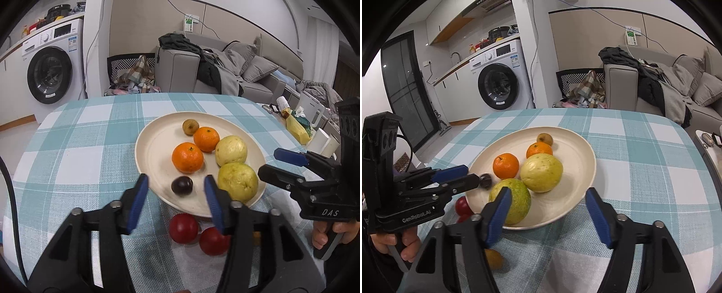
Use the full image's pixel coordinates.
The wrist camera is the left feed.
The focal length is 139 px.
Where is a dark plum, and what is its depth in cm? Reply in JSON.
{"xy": [182, 185], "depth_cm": 14.5}
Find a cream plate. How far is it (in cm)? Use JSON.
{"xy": [155, 144], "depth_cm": 21.0}
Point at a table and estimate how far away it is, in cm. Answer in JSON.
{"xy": [90, 139], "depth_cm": 20.7}
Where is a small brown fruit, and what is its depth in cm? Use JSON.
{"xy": [190, 127], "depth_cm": 22.8}
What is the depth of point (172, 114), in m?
0.245
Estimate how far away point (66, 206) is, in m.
0.116
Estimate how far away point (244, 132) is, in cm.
23.2
